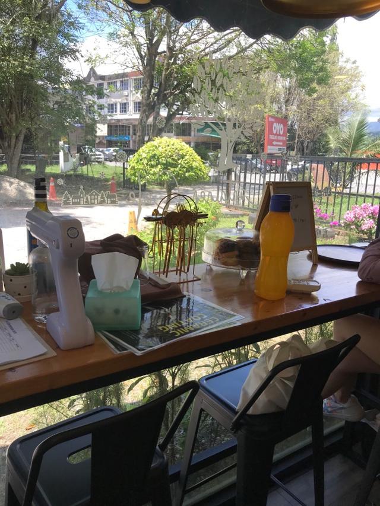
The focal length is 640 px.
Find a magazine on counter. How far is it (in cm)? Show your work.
Pixel: (170, 323)
Edge pixels: (106, 341), (241, 316)
Apparent span = sqrt((241 - 106)^2 + (341 - 316)^2) = 137 px
Real span: about 28.3 cm
Depth = focal length * real span / apparent span = 640 * 28.3 / 137 = 132.2 cm
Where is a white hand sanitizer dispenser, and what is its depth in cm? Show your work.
Pixel: (64, 276)
Edge pixels: (52, 215), (76, 346)
Apparent span = sqrt((76 - 52)^2 + (346 - 215)^2) = 133 px
Real span: about 24.5 cm
Depth = focal length * real span / apparent span = 640 * 24.5 / 133 = 117.9 cm
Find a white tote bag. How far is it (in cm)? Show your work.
Pixel: (281, 380)
Edge pixels: (238, 410), (319, 340)
Apparent span = sqrt((319 - 238)^2 + (410 - 340)^2) = 107 px
Real span: about 22.7 cm
Depth = focal length * real span / apparent span = 640 * 22.7 / 107 = 135.8 cm
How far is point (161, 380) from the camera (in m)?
1.920
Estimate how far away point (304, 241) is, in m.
1.786
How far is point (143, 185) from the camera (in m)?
1.847
